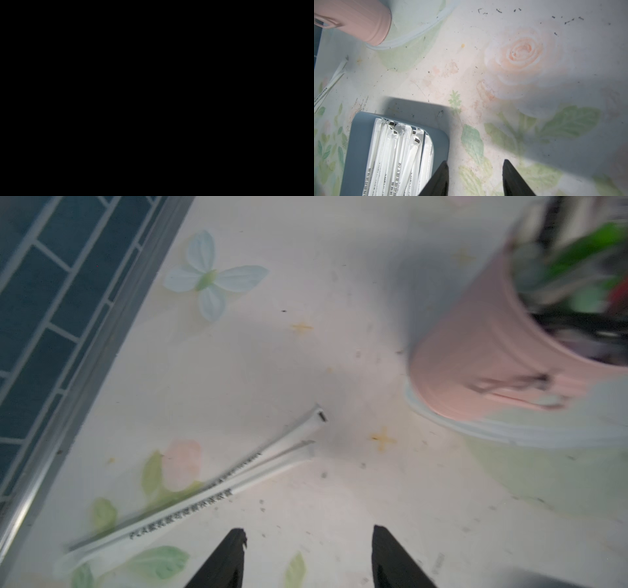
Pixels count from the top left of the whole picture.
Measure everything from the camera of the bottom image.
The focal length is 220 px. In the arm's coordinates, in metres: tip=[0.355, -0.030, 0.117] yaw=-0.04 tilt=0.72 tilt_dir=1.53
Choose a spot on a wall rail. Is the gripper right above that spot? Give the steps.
Wall rail: at (85, 358)
Where the gripper would land: (306, 496)
Error right in the picture ~ -0.248 m
Error up in the picture ~ 0.135 m
Picture right, in the arm's axes = (cos(yaw), sin(yaw)) = (cos(-0.04), sin(-0.04)) = (0.999, -0.040)
Picture up, in the arm's axes = (-sin(yaw), cos(yaw)) = (0.040, 0.999)
Move = error right * picture right + error up * picture up = -0.248 * (0.999, -0.040) + 0.135 * (0.040, 0.999) = (-0.242, 0.145) m
New position = tip + move = (0.355, -0.030) + (-0.242, 0.145) = (0.113, 0.115) m
Length of the move = sqrt((-0.242)**2 + 0.145**2) = 0.282 m
Lined up (within 0.02 m)? 0.282 >= 0.02, so no
